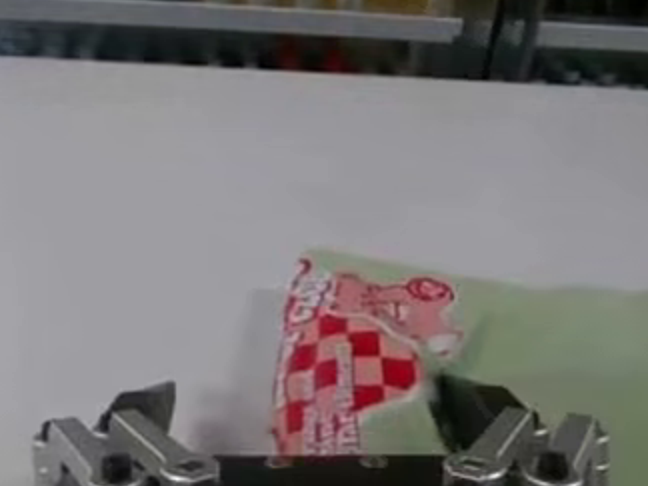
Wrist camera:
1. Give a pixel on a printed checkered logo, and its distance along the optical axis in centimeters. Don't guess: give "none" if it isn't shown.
(337, 371), 23.6 cm
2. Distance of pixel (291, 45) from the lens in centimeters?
The camera sees pixel (291, 45) at a depth of 122.4 cm.
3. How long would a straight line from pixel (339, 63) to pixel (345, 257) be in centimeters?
A string stretched from pixel (339, 63) to pixel (345, 257) would measure 97.7 cm.
